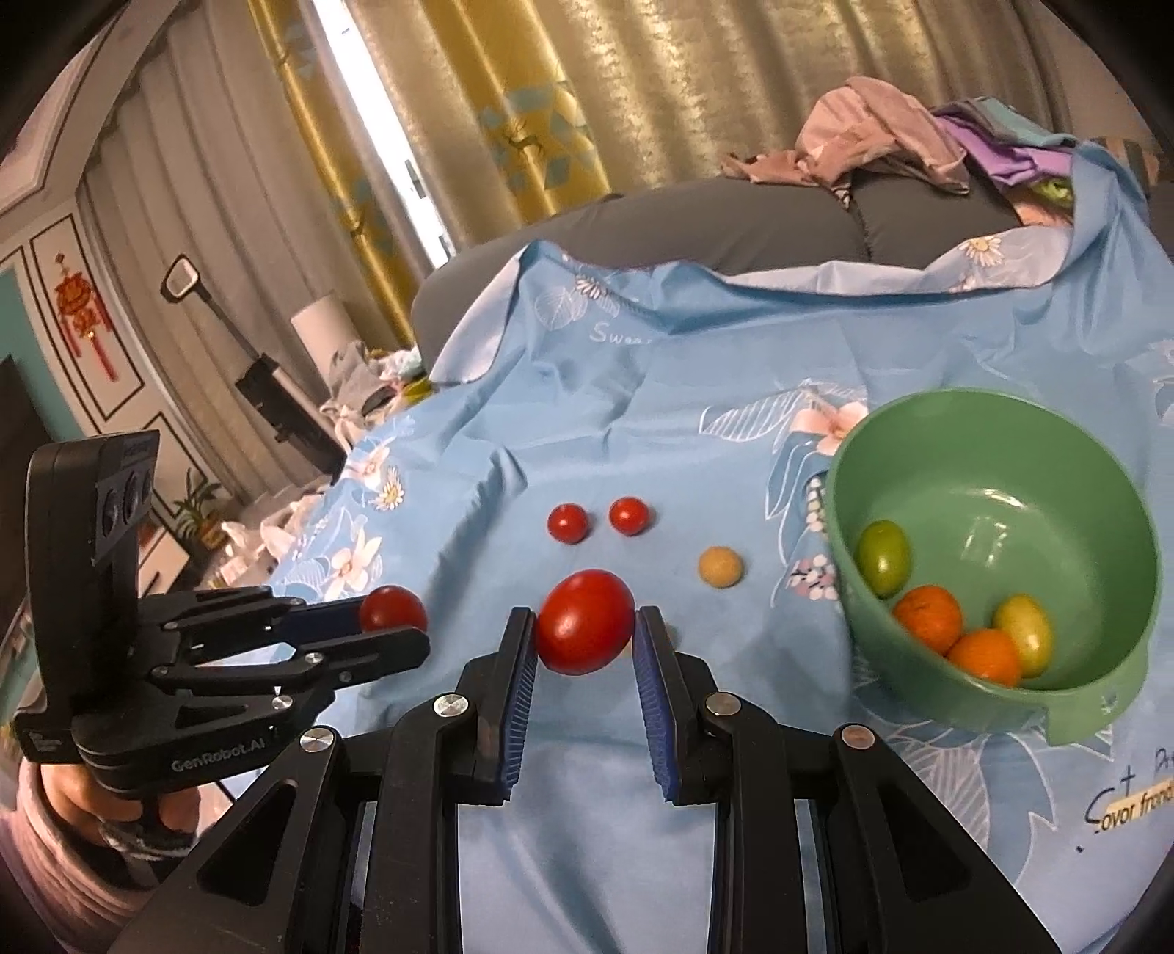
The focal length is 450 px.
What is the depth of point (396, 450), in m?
0.55
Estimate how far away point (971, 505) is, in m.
0.22
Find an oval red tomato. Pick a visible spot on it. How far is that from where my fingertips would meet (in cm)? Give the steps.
Where the fingertips would meet: at (588, 627), depth: about 12.9 cm
Oval red tomato: at (588, 614), depth: about 11.1 cm
Ahead = object depth - fingertip depth = 11.1 - 12.9 = -1.8 cm
Right of the fingertips: about 0.0 cm
Down from the fingertips: about -0.9 cm
Distance = sqrt(ahead^2 + right^2 + down^2) = sqrt((-1.8)^2 + 0.0^2 + (-0.9)^2) = 2.0 cm
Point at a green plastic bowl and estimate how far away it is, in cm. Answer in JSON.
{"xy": [952, 485], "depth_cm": 22.8}
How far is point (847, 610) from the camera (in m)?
0.19
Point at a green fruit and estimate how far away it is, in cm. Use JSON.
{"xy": [882, 548], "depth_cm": 21.3}
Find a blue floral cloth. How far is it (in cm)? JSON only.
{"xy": [695, 392], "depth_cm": 44.4}
